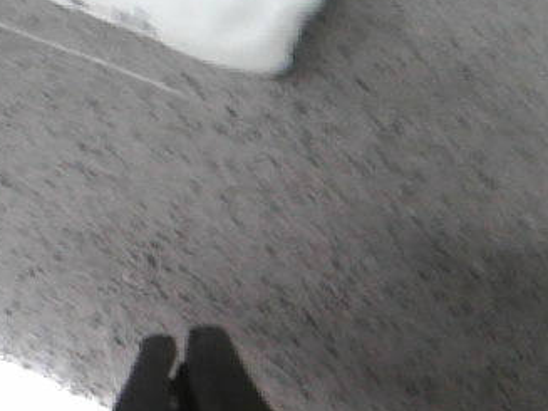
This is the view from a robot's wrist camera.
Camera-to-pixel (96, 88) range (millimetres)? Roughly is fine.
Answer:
Depth: 305 millimetres.
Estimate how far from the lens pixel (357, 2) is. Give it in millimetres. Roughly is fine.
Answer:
322 millimetres.
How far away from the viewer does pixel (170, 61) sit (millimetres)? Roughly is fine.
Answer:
Approximately 310 millimetres.
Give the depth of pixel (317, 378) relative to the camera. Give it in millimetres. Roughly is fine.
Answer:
Approximately 306 millimetres.
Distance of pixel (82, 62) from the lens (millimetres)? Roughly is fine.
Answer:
It's about 306 millimetres away.
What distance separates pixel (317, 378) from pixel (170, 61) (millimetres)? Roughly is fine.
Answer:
About 129 millimetres, straight-line.
